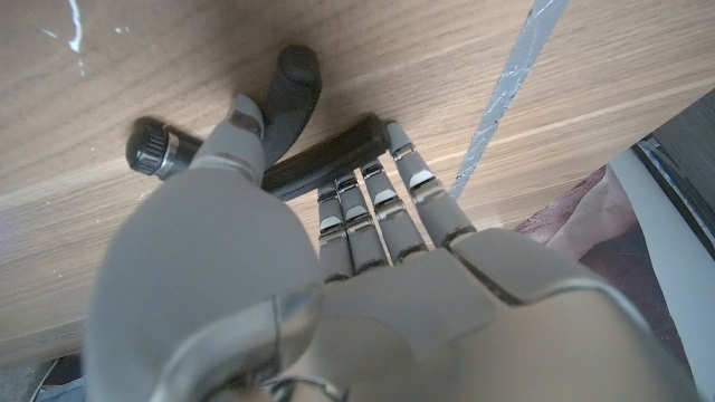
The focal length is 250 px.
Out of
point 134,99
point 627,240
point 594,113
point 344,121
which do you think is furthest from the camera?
point 627,240

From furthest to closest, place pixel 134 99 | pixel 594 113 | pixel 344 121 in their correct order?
pixel 594 113, pixel 344 121, pixel 134 99

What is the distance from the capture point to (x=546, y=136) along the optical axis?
8.10 inches

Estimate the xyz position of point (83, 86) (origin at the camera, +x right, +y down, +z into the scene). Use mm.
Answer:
(-96, -40, 88)

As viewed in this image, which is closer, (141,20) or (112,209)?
(141,20)

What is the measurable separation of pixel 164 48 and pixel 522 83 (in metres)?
0.174

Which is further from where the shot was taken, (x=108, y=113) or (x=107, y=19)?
(x=108, y=113)

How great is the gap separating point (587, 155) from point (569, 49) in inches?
7.38

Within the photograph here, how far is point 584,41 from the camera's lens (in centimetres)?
13.0

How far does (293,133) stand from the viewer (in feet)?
0.371

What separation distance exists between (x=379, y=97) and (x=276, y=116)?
0.173ft

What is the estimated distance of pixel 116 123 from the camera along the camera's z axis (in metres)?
0.103

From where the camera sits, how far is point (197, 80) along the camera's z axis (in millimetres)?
97

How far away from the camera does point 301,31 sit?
0.301 feet

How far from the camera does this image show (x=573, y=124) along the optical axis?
20.0 cm

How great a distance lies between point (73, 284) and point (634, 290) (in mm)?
866

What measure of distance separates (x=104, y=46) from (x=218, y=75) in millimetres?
32

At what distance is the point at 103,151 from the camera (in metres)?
0.112

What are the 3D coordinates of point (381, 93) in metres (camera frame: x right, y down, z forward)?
(0.015, -0.053, 0.124)

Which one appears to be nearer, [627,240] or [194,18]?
[194,18]

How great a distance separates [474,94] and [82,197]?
0.220 m

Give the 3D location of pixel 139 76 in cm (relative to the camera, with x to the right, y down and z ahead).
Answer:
(-7.8, -4.4, 9.1)

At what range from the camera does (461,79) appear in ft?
0.428
